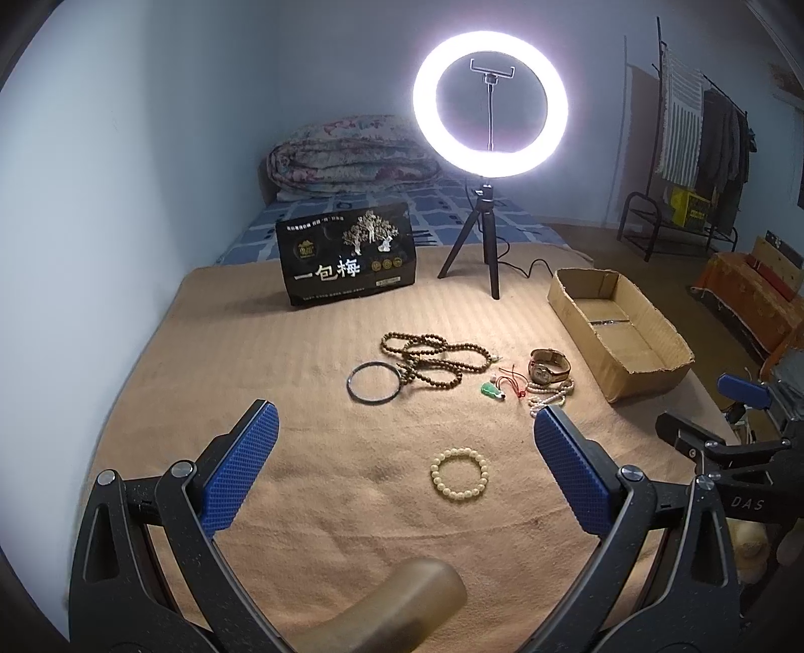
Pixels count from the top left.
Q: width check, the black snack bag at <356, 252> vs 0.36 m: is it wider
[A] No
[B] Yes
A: [A]
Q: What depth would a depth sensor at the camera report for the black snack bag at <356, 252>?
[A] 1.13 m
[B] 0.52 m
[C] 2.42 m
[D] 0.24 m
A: [B]
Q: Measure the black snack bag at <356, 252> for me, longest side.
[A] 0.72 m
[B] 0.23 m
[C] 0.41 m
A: [B]
